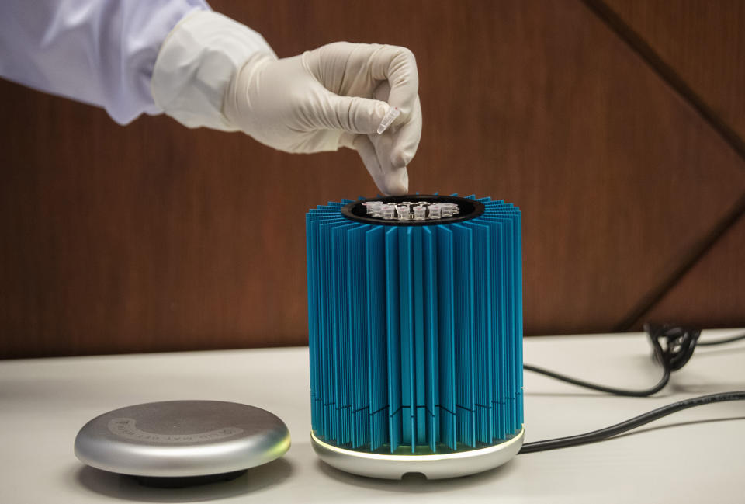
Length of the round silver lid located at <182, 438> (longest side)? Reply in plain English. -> Around 0.135 metres long.
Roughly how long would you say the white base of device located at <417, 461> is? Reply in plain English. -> It's 0.121 metres long.
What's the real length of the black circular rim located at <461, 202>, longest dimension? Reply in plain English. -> I'd say 0.094 metres.
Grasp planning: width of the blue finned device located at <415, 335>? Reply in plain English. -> About 0.132 metres.
